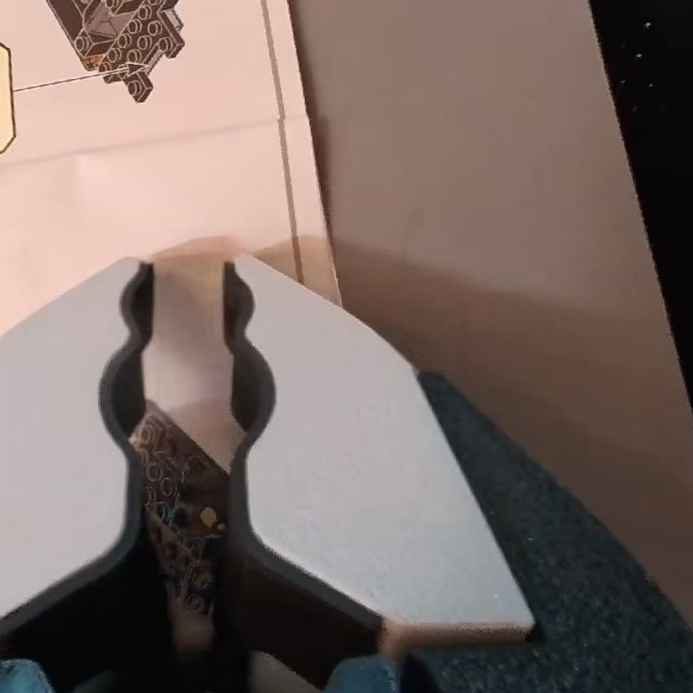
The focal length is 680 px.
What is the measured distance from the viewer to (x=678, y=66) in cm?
16.6

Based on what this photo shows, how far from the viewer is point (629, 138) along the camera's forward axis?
165 mm

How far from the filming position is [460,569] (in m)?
0.07

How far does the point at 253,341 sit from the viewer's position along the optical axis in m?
0.10

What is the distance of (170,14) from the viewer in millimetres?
152

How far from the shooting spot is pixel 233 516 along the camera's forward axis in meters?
0.07

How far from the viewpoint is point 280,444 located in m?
0.09

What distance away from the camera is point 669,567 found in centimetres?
14.9

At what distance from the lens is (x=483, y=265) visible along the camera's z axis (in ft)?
0.50
